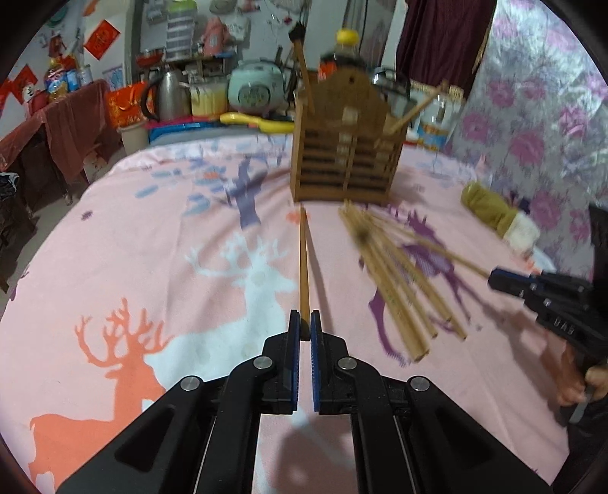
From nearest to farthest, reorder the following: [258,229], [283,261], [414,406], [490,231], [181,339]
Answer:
[414,406]
[181,339]
[283,261]
[258,229]
[490,231]

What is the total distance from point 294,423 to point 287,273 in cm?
13.0

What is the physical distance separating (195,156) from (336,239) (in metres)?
0.349

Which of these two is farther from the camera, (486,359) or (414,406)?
(486,359)

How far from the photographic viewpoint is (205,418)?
0.192 ft

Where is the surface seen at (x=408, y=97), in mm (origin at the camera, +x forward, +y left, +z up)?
(734, -430, 676)

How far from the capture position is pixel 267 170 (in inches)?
13.87

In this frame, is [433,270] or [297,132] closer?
[433,270]

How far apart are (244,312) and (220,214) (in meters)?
0.137

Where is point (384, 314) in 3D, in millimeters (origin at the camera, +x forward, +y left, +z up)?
(194, -70, -49)

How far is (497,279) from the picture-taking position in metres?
0.165

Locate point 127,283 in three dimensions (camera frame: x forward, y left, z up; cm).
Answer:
(17.4, 16.8, -2.3)

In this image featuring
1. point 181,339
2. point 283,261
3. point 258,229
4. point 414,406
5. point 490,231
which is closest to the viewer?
point 414,406

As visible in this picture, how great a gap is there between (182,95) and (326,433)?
1.035 meters

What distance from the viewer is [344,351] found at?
91 millimetres

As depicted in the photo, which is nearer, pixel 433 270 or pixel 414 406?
pixel 414 406

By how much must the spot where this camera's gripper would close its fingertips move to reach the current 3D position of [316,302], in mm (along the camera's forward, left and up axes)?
(64, -10, -2)

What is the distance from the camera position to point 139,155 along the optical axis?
15.56 inches

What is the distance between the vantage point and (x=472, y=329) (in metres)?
0.189

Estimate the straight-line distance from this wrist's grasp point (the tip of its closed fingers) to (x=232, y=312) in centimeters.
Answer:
7.4

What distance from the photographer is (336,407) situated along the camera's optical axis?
0.065 m

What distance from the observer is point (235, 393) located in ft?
0.206

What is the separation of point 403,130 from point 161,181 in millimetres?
379

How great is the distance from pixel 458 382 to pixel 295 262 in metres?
0.190

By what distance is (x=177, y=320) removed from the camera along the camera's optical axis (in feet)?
0.525

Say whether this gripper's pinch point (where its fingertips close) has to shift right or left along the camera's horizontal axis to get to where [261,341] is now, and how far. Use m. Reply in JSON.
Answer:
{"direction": "left", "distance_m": 0.032}

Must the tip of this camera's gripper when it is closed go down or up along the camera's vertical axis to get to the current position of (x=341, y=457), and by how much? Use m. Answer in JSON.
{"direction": "down", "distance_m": 0.091}
